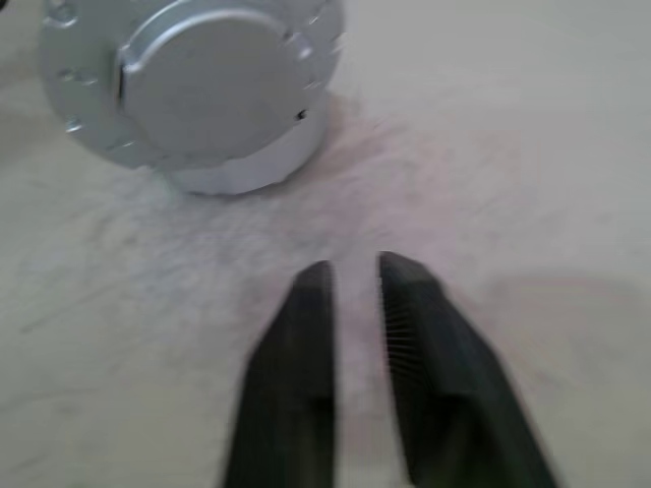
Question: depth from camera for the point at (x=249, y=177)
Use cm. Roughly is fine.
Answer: The point at (x=249, y=177) sits about 19 cm away.

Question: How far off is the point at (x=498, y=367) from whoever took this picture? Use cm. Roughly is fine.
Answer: 6 cm, roughly.

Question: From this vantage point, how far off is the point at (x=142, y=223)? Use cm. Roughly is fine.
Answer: It's about 20 cm away.

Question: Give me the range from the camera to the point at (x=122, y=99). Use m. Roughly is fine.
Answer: 0.11 m.

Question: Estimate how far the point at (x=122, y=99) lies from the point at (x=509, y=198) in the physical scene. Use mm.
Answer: They're about 146 mm apart.

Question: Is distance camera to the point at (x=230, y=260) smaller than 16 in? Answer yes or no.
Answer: yes

